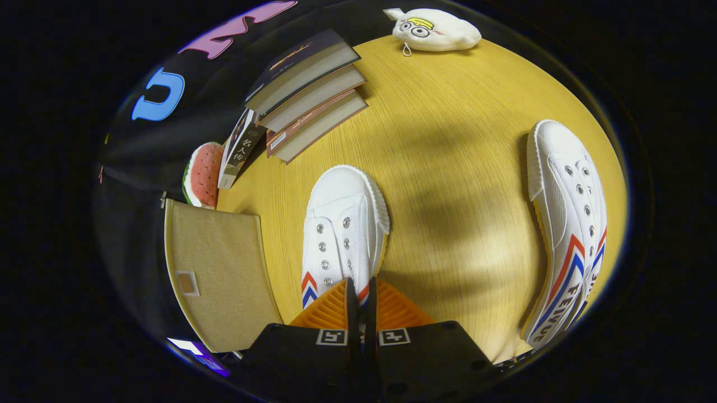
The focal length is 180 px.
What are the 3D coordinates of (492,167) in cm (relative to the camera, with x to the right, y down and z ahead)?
(12.4, -4.6, 14.2)

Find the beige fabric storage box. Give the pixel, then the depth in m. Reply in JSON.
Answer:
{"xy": [215, 273], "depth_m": 0.182}

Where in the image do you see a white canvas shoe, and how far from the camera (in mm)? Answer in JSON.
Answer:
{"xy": [342, 223], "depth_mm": 161}

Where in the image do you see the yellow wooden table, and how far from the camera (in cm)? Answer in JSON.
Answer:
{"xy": [447, 129], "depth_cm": 17.0}

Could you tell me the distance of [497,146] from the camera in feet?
0.458

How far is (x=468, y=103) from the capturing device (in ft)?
0.524

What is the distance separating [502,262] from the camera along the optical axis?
124 mm

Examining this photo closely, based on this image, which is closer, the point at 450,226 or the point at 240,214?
the point at 450,226

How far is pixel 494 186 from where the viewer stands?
13.9 cm

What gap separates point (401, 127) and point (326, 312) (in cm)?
22.5

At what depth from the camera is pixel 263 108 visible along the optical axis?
19.1 centimetres

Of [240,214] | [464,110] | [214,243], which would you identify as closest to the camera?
[464,110]

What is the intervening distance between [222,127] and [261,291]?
0.826m

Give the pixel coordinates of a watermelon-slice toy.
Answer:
[203,174]

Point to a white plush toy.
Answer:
(434,29)

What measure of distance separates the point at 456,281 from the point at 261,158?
1.414 ft

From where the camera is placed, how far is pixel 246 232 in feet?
0.863

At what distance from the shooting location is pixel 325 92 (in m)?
0.190

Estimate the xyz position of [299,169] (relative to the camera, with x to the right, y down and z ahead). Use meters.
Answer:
(-0.102, -0.072, 0.273)

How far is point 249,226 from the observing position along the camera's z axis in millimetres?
273

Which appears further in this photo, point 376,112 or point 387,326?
point 376,112

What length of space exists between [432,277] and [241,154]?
0.420m
